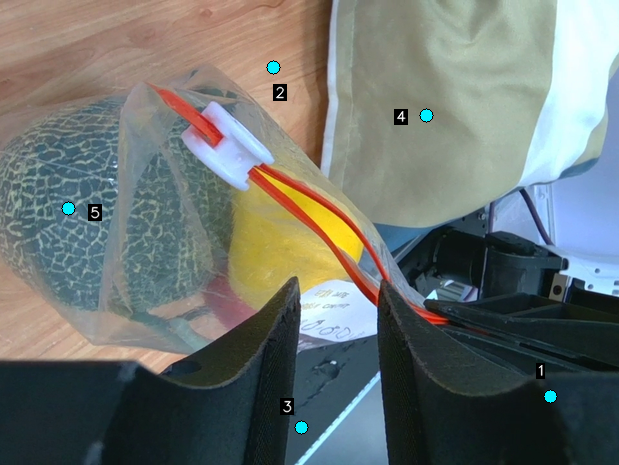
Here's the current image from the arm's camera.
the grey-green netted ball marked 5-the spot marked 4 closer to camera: The grey-green netted ball marked 5.
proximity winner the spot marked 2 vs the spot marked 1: The spot marked 1.
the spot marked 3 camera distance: 44.9 centimetres.
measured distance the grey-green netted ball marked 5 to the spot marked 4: 25.7 centimetres.
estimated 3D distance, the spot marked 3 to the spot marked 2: 36.0 centimetres.
